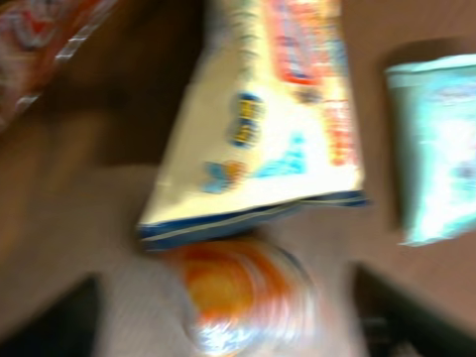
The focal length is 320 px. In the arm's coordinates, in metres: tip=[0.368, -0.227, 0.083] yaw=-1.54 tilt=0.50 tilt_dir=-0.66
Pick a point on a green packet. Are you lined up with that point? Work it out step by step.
Green packet: pixel (449, 94)
Where the gripper would land: (179, 248)
Offset right in the picture ≈ 0.186 m
Offset up in the picture ≈ 0.085 m
Picture right, in the arm's axes = (cos(yaw), sin(yaw)) = (cos(-1.54), sin(-1.54)) = (0.031, -1.000)
Picture up, in the arm's axes = (-sin(yaw), cos(yaw)) = (1.000, 0.031)
Move = offset right × picture right + offset up × picture up = 0.186 × (0.031, -1.000) + 0.085 × (1.000, 0.031) = (0.091, -0.183) m
Goal = tip + move = (0.368, -0.227) + (0.091, -0.183) = (0.459, -0.410) m
Length of the move = √(0.091² + (-0.183)²) = 0.204 m
Lined up (within 0.02 m)? 0.204 ≥ 0.02, so no
